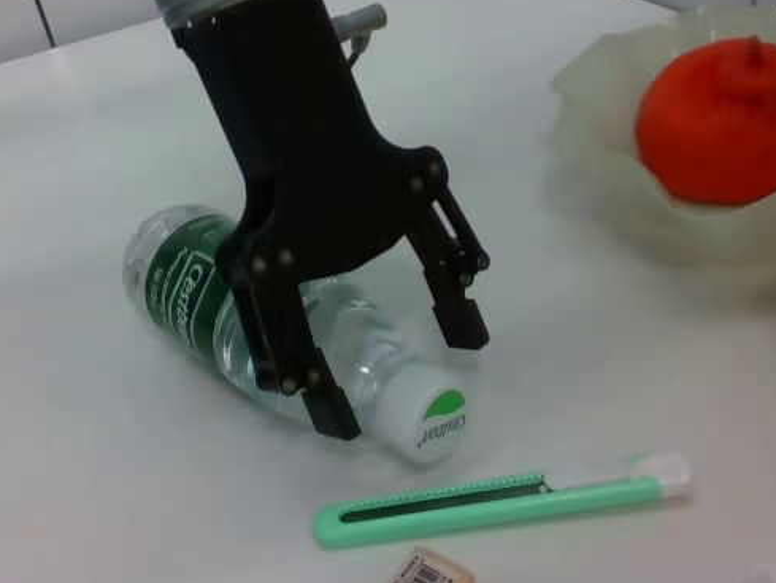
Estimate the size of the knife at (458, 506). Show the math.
Actual size ≈ 12.8 cm
Edge pixels: (313, 529), (691, 471)
Apparent size = √((691 − 313)² + (529 − 471)²) = 382 px
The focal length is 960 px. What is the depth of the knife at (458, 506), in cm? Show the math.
Distance = focal length × actual size / apparent size = 960 × 12.8 / 382 = 32.2 cm
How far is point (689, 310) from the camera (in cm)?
40.9
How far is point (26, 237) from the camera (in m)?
0.569
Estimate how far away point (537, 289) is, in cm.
43.9
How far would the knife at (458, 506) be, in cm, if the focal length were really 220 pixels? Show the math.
Distance = focal length × actual size / apparent size = 220 × 12.8 / 382 = 7.4 cm
